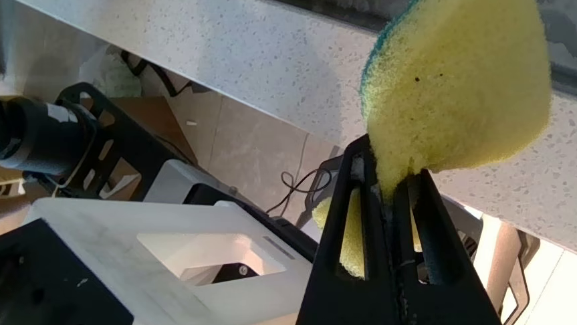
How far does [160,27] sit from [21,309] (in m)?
0.342

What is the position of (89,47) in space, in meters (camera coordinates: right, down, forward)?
(-0.878, -0.514, 2.042)

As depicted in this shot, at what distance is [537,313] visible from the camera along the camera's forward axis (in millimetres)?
1075

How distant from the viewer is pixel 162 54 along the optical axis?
0.500 metres

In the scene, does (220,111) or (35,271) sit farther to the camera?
(220,111)

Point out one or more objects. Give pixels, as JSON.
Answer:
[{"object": "yellow-and-green sponge", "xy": [465, 69]}]

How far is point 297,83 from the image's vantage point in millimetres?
397

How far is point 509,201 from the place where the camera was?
302 millimetres

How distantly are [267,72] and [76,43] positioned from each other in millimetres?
1994

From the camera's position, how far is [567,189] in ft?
0.913

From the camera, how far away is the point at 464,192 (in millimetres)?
321

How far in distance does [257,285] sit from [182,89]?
151.0cm

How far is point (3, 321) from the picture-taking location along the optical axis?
24.4cm

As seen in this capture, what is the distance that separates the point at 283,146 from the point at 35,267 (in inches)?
50.48

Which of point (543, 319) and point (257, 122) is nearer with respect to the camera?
point (543, 319)

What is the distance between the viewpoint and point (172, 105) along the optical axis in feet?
6.053

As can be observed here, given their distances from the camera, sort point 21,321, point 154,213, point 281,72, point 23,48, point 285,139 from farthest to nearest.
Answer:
point 23,48 > point 285,139 > point 281,72 > point 154,213 > point 21,321

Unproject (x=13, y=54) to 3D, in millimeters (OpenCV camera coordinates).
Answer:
(-1465, -578, 2497)
